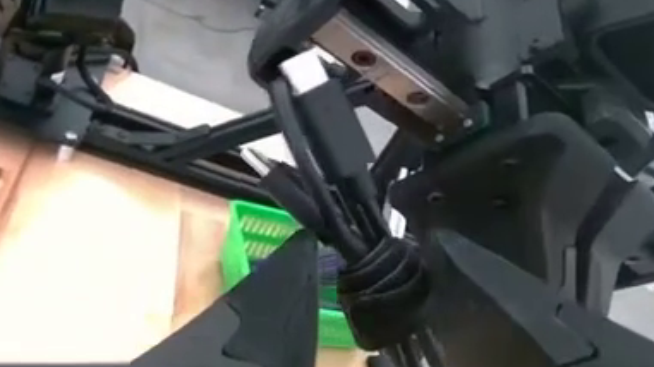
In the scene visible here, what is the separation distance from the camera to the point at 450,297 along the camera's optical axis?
9.4cm

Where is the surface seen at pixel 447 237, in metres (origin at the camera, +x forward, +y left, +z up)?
(0.102, -0.022, -0.010)

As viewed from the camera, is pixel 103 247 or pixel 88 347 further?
pixel 103 247

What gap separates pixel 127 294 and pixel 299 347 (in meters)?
0.385

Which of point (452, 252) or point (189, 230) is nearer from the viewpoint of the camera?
point (452, 252)

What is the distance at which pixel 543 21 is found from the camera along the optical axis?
15.8 centimetres

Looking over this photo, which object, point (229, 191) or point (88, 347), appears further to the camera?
point (229, 191)

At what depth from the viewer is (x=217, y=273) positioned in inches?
19.65

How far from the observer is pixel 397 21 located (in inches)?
5.37

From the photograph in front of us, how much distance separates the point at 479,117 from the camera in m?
0.152

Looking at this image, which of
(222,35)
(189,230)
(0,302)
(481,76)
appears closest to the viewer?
(481,76)

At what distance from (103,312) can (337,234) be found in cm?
33.9

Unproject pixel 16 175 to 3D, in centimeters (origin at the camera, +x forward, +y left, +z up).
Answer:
(46.3, 26.0, 0.7)

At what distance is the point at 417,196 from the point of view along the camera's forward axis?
0.541 feet

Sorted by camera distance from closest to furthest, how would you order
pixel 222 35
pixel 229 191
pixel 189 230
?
pixel 189 230, pixel 229 191, pixel 222 35

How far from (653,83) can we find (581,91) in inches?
0.82

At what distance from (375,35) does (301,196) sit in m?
0.045

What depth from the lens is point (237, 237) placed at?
47.1 cm

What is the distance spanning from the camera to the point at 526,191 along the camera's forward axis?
0.149 m

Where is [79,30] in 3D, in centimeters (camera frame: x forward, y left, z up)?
(45.5, 20.5, 12.8)

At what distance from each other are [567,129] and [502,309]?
8.5cm

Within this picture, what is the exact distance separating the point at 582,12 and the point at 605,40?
10 mm

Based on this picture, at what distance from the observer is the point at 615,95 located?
0.165m
